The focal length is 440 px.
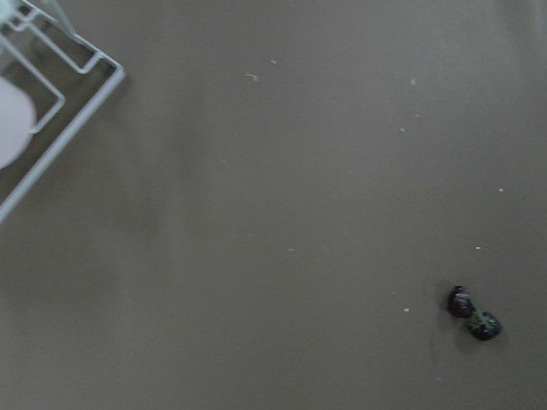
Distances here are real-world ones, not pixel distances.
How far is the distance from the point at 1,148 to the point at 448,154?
395 millimetres

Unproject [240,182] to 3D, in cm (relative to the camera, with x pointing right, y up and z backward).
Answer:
(-3.1, 2.2, -42.2)

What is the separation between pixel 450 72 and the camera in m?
0.463

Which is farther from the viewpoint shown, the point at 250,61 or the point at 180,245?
the point at 250,61

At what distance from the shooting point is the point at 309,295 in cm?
41.1

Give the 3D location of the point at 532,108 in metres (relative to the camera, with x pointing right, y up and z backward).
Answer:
(0.272, 0.102, -0.466)

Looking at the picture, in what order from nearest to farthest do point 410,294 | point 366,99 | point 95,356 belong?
1. point 95,356
2. point 410,294
3. point 366,99

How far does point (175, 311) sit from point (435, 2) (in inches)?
16.45

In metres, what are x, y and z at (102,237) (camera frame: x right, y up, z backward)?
(-0.156, -0.029, -0.400)

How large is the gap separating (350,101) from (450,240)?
16.9cm

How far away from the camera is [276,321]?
40.4 cm

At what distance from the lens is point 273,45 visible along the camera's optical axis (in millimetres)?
449

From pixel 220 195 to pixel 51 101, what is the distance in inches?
7.21

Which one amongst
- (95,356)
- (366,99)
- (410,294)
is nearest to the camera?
(95,356)

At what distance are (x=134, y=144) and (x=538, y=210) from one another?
0.406 meters

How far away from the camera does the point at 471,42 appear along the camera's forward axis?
47.2cm

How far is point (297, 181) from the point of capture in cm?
42.8

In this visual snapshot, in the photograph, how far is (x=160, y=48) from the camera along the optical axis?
0.436 m

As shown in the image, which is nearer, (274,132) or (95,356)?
(95,356)

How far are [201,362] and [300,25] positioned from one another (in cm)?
34.5

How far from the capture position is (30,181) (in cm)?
40.0

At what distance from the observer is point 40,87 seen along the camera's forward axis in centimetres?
41.5

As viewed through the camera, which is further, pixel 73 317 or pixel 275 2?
pixel 275 2
